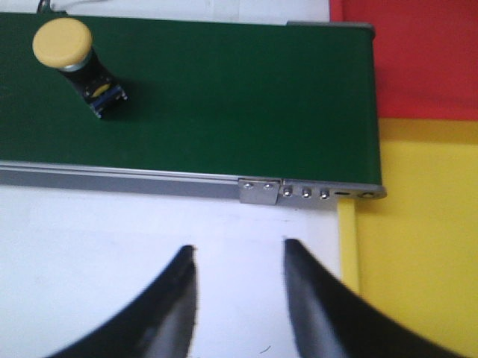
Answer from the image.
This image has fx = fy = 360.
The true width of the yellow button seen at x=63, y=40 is 36 mm.
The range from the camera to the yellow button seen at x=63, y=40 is 234 mm.
